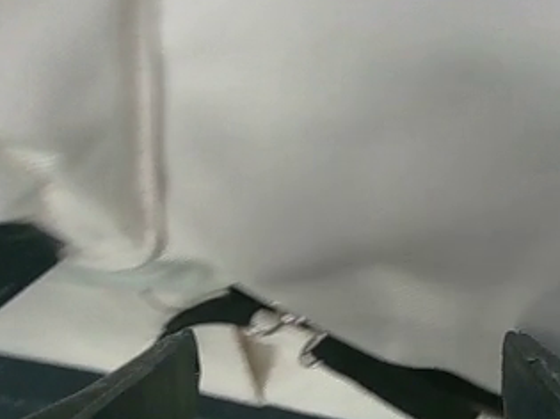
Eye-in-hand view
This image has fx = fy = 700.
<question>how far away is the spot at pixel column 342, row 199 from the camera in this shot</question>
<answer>15.5 cm</answer>
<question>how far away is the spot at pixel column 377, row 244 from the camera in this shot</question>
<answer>15.8 cm</answer>
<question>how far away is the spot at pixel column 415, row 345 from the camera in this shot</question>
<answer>17.0 cm</answer>
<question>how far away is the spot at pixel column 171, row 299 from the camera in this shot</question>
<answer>21.2 cm</answer>
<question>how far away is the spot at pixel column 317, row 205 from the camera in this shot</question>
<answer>15.7 cm</answer>
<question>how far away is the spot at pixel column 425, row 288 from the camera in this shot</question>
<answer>16.3 cm</answer>
